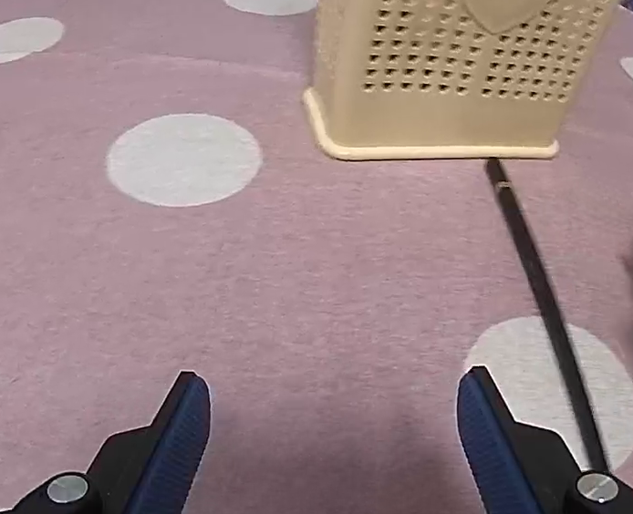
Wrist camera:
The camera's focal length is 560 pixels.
Input: How far into the scene is the surface at (363, 331), counting from the camera?
Output: 7.5 inches
Input: I want to know how far the surface at (205, 492) is from the camera.
Output: 5.8 inches
Input: The surface at (366, 458) or the surface at (72, 97), farther from camera?
Output: the surface at (72, 97)
